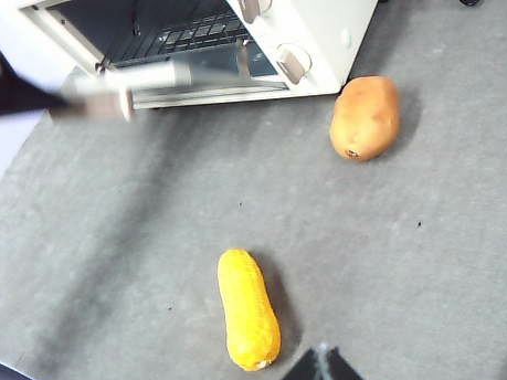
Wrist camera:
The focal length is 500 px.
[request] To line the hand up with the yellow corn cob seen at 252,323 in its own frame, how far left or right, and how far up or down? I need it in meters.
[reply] left: 0.062 m, then down: 0.128 m
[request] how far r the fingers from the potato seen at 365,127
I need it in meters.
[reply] around 0.355 m
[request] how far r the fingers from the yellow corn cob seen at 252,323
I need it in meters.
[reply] around 0.296 m
